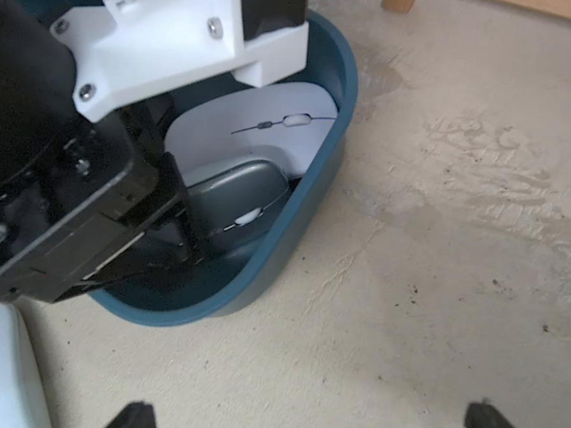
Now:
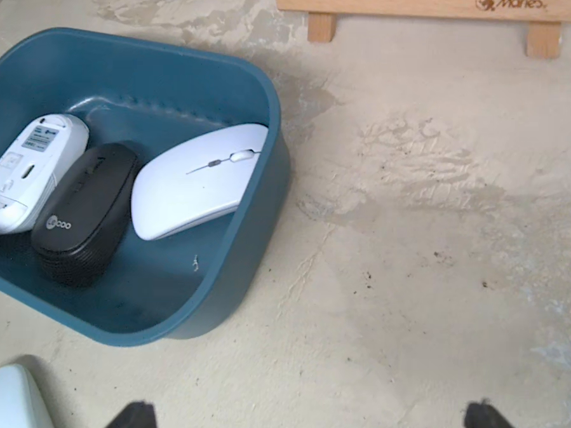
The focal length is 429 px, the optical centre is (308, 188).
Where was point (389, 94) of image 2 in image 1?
[466, 88]
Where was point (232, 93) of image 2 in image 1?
hidden
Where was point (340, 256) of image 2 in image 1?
[385, 260]
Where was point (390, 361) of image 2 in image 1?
[426, 390]
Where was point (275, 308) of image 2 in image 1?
[305, 303]
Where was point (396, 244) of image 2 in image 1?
[451, 260]
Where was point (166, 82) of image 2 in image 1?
hidden
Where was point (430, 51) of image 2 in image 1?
[520, 49]
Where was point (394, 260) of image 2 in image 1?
[446, 278]
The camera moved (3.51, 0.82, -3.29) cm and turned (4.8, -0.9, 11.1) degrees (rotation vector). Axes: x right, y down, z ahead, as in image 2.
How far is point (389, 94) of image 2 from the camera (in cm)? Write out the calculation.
Same point in image 1: (466, 88)
Lens distortion: small, but non-square pixels can throw off triangulation
Estimated depth ≈ 30.4 cm
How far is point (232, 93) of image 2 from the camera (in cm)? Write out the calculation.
Same point in image 1: hidden, so can't triangulate
Estimated depth ≈ 29.1 cm
